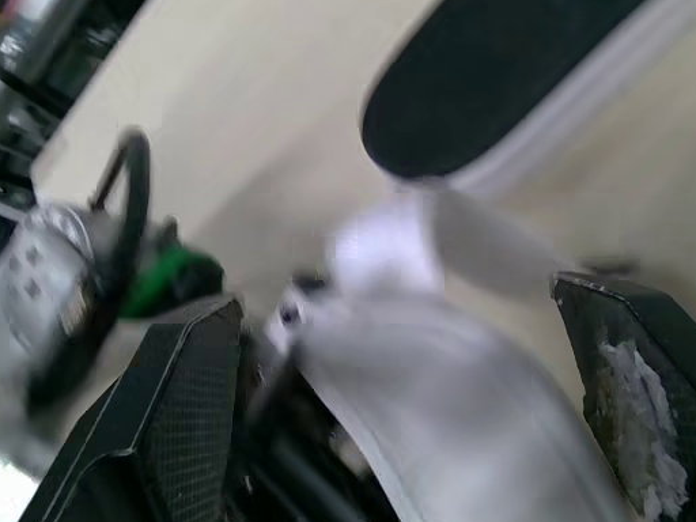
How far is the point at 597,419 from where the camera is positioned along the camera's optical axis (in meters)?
0.084

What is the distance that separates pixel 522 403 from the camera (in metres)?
0.101

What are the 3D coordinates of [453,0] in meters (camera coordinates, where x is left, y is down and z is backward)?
(-0.043, -0.106, -0.214)

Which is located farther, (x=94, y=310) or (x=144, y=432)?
(x=94, y=310)

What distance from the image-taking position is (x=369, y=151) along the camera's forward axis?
8.68 inches

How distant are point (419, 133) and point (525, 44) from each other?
4.8cm

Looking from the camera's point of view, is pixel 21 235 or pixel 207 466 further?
pixel 21 235

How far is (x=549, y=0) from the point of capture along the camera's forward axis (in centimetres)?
17.9

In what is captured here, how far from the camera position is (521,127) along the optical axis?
17.8 centimetres

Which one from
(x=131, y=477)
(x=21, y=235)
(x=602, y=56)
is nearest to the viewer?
(x=131, y=477)

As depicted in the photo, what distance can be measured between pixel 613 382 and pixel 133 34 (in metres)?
0.579

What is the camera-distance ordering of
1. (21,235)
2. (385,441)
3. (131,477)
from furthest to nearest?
(21,235), (385,441), (131,477)

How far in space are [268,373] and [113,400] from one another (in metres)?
0.062

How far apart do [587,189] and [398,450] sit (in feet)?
0.375

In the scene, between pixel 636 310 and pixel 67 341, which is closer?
pixel 636 310

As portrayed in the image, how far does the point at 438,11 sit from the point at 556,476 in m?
0.190

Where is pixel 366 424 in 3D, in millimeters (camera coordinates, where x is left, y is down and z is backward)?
(-4, 34, -110)

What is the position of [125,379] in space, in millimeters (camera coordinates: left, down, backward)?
(29, 15, -69)

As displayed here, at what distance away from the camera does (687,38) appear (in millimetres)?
169

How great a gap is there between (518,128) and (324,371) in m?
0.112

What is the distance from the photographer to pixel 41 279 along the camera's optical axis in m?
0.197

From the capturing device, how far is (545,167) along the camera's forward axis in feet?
0.613

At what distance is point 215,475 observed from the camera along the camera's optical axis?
81mm
